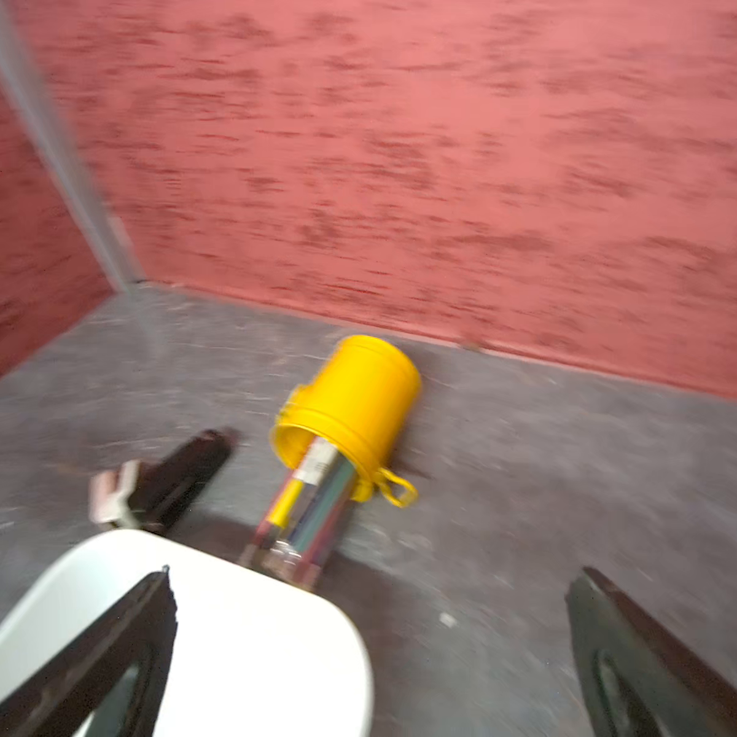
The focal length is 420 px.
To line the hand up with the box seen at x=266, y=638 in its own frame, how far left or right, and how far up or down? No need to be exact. 0.08 m to the left, then 0.22 m down.
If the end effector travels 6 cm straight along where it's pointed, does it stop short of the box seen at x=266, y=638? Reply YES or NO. YES.
